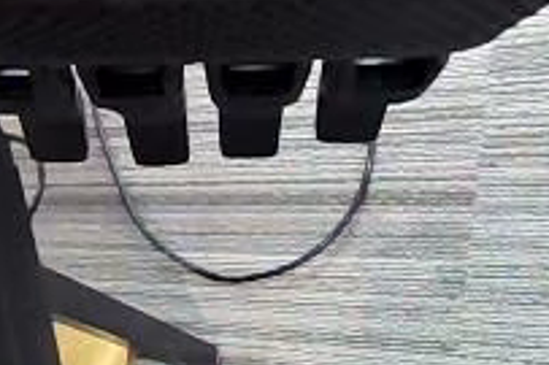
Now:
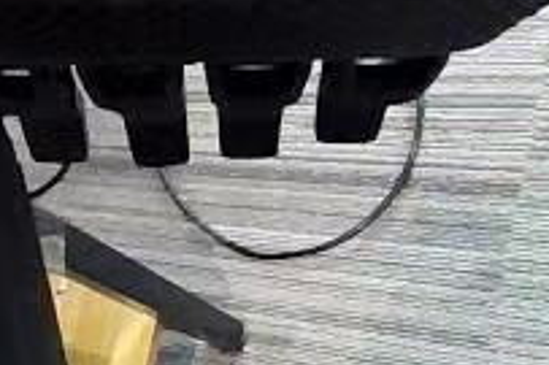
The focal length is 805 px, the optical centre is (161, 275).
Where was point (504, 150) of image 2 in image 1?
[456, 159]
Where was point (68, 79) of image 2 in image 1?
on the gripper
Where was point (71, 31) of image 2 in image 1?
on the gripper
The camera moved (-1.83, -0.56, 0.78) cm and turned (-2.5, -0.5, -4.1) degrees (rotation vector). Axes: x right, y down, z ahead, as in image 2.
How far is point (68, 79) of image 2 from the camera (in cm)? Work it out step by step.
In image 1: it moves with the camera, so can't triangulate
Depth ≈ 9.5 cm
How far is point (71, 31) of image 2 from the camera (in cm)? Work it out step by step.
In image 1: it moves with the camera, so can't triangulate
Depth ≈ 6.5 cm
